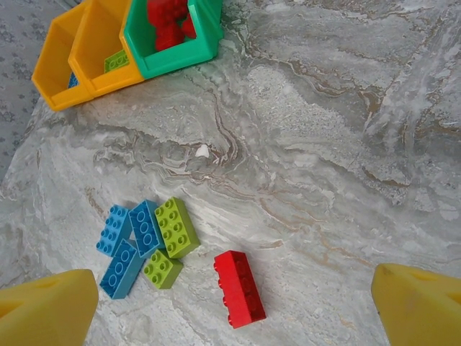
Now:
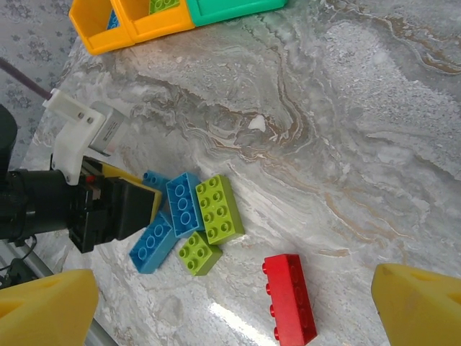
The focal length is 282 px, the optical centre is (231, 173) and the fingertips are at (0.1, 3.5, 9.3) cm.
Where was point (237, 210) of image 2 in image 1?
[192, 225]
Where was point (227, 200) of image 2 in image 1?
[182, 217]
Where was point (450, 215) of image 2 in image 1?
[348, 198]
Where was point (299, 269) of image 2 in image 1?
[245, 264]
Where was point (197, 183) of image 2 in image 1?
[156, 207]
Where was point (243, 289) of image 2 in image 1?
[203, 293]
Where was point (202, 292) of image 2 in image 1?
[168, 304]
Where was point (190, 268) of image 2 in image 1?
[154, 282]
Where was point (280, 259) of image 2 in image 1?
[226, 255]
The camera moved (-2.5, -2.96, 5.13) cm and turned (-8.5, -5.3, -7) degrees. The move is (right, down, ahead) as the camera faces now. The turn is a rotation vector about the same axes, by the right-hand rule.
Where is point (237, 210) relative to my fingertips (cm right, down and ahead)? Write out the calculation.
In image 1: (192, 225)
Lens distortion: small
Corrected for the turn = (192, 225) rotated by (8.5, 5.3, 7) degrees = (215, 179)
Shift in y = 179 - 210 = -31 px
Pixels from centre = 179 - 173 = 6 px
Depth = (focal length · move down - pixels from centre · move ahead) / shift = (282 · (-2.96) - 6 · 5.13) / (-31) = (-834.72 - 30.78) / (-31) = -865.5 / (-31) = 27.9 cm
Right of the camera = (x - centre x) · depth / focal length = (237 - 231) · 27.9 / 282 = 0.6 cm
Down from the camera = (y - centre y) · depth / focal length = (210 - 173) · 27.9 / 282 = 3.7 cm
From the fingertips = (right, down, depth) - fingertips = (0.6, 3.7, 27.9) - (0.1, 3.5, 9.3) = (0.5, 0.2, 18.6) cm
Between the fingers? no
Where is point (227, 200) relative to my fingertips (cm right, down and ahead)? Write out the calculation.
In image 1: (182, 217)
Lens distortion: small
Corrected for the turn = (182, 217) rotated by (8.5, 5.3, 7) degrees = (207, 170)
Shift in y = 170 - 200 = -30 px
Pixels from centre = 170 - 173 = -3 px
Depth = (focal length · move down - pixels from centre · move ahead) / shift = (282 · (-2.96) - (-3) · 5.13) / (-30) = (-834.72 - (-15.39)) / (-30) = -819.33 / (-30) = 27.3 cm
Right of the camera = (x - centre x) · depth / focal length = (227 - 231) · 27.3 / 282 = -0.4 cm
Down from the camera = (y - centre y) · depth / focal length = (200 - 173) · 27.3 / 282 = 2.6 cm
From the fingertips = (right, down, depth) - fingertips = (-0.4, 2.6, 27.3) - (0.1, 3.5, 9.3) = (-0.5, -0.9, 18.0) cm
Between the fingers? no
